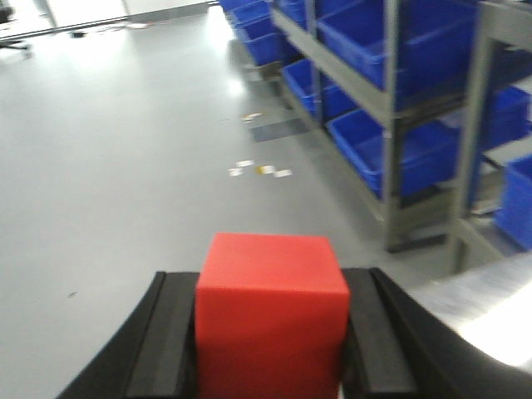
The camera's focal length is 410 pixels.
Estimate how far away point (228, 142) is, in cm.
209.6
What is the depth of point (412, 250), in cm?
136.4
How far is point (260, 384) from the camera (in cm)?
9.3
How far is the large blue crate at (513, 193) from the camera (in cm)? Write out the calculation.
True span ≈ 17.2 cm
Edge pixels: (513, 161), (513, 238)
Span in pixels = 238 - 161 = 77 px
Distance from the camera = focal length * true span / span in pixels = 410 * 17.2 / 77 = 91.6 cm
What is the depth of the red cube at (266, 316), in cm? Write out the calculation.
True span ≈ 3.3 cm
Edge pixels: (195, 316), (347, 316)
Span in pixels = 347 - 195 = 152 px
Distance from the camera = focal length * true span / span in pixels = 410 * 3.3 / 152 = 8.9 cm
